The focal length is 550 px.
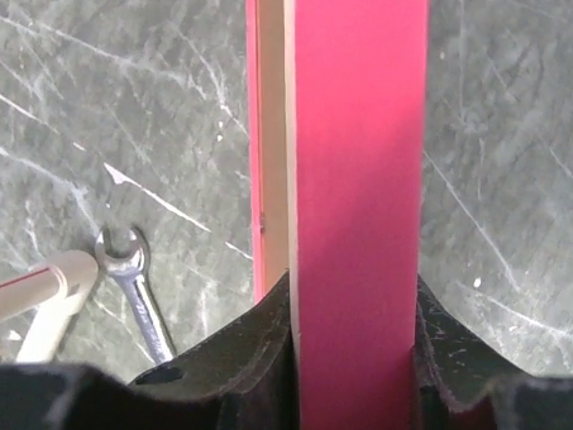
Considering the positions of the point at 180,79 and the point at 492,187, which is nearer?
the point at 492,187

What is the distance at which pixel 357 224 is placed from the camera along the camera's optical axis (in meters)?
0.10

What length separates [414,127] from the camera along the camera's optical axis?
0.10 metres

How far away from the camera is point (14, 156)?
1.592 ft

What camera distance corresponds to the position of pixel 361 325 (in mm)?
107

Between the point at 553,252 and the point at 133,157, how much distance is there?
33.4 cm

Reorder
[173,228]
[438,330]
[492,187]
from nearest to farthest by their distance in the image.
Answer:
[438,330], [492,187], [173,228]

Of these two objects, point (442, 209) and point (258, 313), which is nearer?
point (258, 313)

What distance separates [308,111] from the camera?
0.332 feet

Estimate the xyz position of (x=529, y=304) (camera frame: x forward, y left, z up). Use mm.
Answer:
(394, -186, -69)

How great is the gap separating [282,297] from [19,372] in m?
0.08

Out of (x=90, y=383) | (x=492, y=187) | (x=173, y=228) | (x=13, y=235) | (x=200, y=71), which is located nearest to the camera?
(x=90, y=383)

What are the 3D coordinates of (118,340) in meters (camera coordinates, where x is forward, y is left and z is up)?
(0.492, 0.138, -0.106)

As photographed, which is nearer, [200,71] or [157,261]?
[200,71]

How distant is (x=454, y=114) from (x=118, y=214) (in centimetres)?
27.9

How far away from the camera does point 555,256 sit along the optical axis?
38.2 cm

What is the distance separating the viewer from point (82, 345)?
50.2cm

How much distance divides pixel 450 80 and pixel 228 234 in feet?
0.69

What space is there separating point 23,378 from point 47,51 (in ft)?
1.56

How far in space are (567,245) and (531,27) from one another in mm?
162

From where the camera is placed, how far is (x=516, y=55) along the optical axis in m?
0.36

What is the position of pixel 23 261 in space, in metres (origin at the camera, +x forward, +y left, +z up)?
(0.502, 0.216, -0.039)

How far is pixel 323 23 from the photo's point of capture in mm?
100
